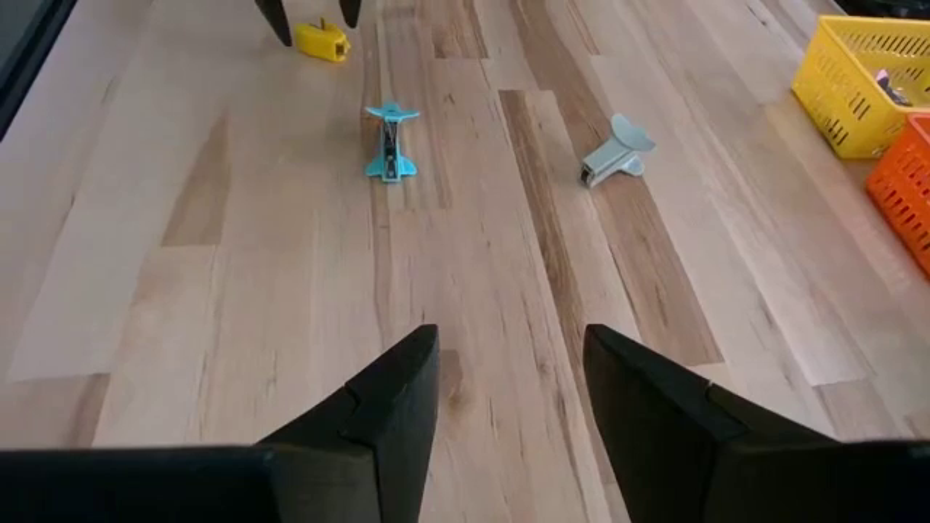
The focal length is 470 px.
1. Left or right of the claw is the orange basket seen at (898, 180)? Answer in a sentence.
Measured against the claw, the orange basket seen at (898, 180) lies right.
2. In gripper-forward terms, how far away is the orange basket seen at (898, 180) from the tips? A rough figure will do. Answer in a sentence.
Along the gripper's pointing direction, the orange basket seen at (898, 180) lies ahead of the fingertips by 9 inches.
